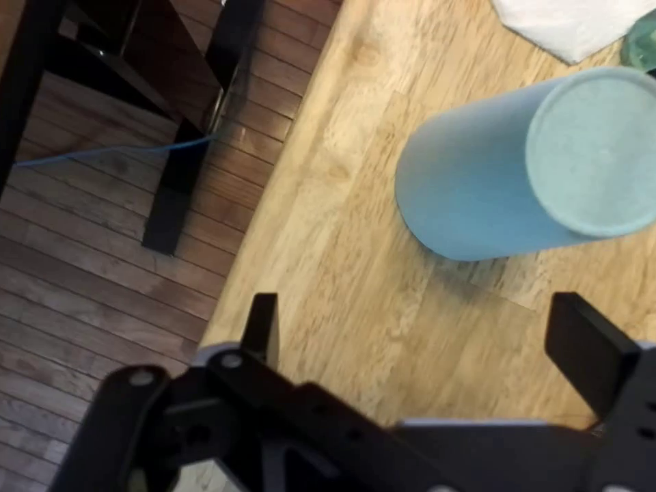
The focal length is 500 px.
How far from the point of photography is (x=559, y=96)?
15.4 centimetres

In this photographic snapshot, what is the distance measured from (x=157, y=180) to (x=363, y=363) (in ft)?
3.36

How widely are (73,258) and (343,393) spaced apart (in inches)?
43.20

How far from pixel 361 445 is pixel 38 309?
1.32 metres

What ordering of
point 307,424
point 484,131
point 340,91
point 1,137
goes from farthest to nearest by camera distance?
point 1,137 → point 340,91 → point 484,131 → point 307,424

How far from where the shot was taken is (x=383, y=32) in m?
0.28

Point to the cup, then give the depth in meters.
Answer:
(544, 163), 0.156 meters

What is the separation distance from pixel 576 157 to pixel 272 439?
4.91 inches

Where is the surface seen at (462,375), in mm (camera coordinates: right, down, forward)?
(78, 75, 292)

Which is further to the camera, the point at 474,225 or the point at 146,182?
the point at 146,182

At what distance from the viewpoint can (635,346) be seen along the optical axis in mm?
126

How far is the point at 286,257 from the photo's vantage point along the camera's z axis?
28.3 cm

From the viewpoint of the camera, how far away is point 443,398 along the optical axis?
0.958ft

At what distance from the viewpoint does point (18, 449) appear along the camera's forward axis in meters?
1.22

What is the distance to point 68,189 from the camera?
1181mm

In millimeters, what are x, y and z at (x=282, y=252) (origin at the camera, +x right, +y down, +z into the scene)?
(-26, 4, 283)

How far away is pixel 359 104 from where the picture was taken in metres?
0.28

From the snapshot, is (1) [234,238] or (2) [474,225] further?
(1) [234,238]
